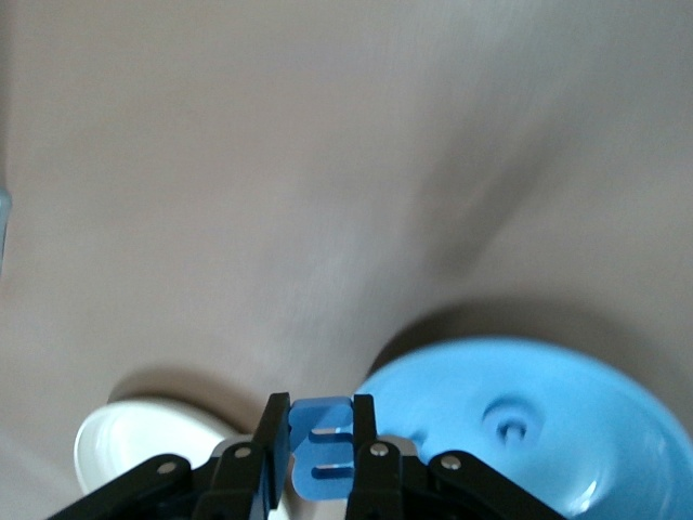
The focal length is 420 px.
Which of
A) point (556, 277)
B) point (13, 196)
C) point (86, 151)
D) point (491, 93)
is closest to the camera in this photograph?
point (491, 93)

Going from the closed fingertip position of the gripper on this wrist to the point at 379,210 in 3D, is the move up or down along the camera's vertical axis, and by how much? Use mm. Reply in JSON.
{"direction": "up", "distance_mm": 87}

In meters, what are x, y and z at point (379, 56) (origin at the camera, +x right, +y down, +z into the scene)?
(0.014, -0.096, 0.195)

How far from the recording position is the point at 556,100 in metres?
0.182

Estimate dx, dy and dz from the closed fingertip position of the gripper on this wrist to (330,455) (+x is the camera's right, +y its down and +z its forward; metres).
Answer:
(0.005, 0.007, -0.020)

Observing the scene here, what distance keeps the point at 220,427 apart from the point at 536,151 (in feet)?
0.907

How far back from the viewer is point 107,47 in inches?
9.01

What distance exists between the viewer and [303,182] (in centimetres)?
22.7

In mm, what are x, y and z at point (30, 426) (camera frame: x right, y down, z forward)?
(-292, 151, 381)

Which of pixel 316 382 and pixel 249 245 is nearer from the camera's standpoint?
pixel 249 245

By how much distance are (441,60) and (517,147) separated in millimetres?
53

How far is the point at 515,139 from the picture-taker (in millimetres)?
192

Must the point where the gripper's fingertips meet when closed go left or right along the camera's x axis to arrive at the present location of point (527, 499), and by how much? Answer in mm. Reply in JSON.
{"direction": "right", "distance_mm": 51}

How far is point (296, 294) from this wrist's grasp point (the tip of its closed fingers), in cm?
10.0

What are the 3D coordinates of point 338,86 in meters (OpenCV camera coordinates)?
(-0.005, -0.086, 0.204)

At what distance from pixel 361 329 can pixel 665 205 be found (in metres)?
0.163

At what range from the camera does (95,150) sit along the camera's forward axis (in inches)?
10.04

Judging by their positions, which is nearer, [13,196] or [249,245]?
[249,245]

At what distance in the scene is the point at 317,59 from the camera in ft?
0.665

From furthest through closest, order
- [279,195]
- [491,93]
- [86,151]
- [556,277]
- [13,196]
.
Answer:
[13,196] > [86,151] > [279,195] > [556,277] > [491,93]

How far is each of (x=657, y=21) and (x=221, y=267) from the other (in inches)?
9.60

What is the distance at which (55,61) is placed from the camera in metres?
0.241

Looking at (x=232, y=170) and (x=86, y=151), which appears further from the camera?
(x=86, y=151)

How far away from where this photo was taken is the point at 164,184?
0.251m

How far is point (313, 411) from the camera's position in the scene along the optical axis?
0.144m

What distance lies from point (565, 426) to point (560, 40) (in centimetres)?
19.3

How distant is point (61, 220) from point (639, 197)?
1.116ft
